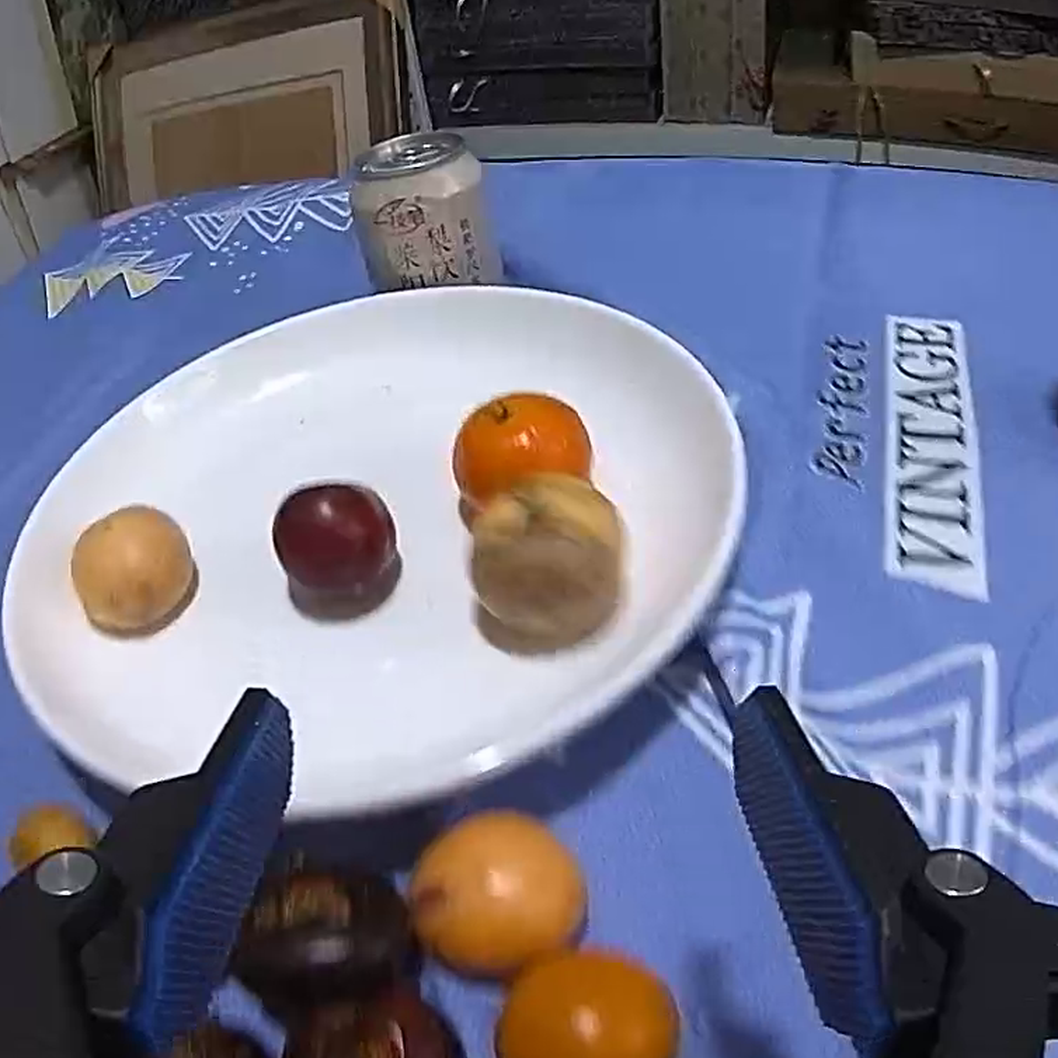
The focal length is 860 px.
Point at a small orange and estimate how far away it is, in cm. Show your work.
Location: (522, 434)
Opposite edges: (453, 457), (584, 428)
Apparent size = √((584 - 453)² + (457 - 428)²) = 134 px
Real size ≈ 4.3 cm
Depth = focal length · real size / apparent size = 860 · 4.3 / 134 = 27.6 cm
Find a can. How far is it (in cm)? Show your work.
Location: (421, 187)
Opposite edges: (357, 227), (485, 202)
Apparent size = √((485 - 357)² + (227 - 202)²) = 130 px
Real size ≈ 5.9 cm
Depth = focal length · real size / apparent size = 860 · 5.9 / 130 = 39.0 cm
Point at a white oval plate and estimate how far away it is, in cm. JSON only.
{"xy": [406, 706], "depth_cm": 23.8}
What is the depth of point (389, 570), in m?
0.284
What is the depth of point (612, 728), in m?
0.230
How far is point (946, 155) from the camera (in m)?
1.081
